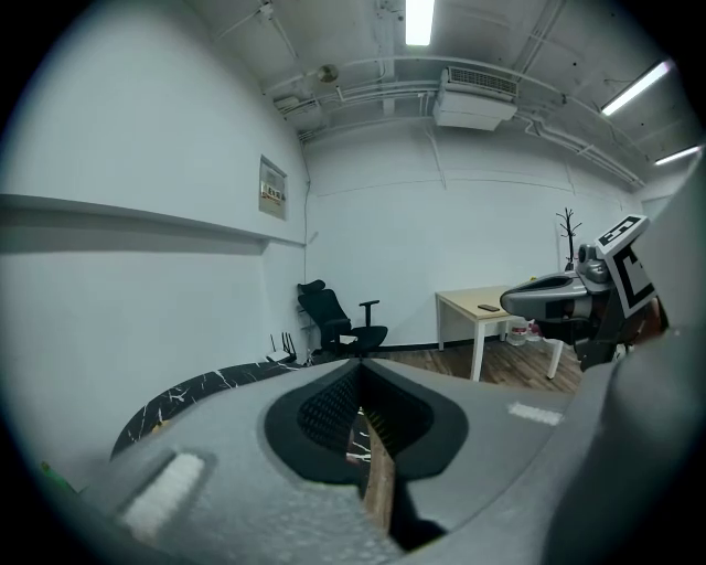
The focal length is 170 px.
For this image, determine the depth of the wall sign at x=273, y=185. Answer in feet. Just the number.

4.6

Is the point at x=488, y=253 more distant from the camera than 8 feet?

No.

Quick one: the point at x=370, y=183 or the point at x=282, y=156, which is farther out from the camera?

point at x=370, y=183

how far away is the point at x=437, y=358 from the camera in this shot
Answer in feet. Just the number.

5.5

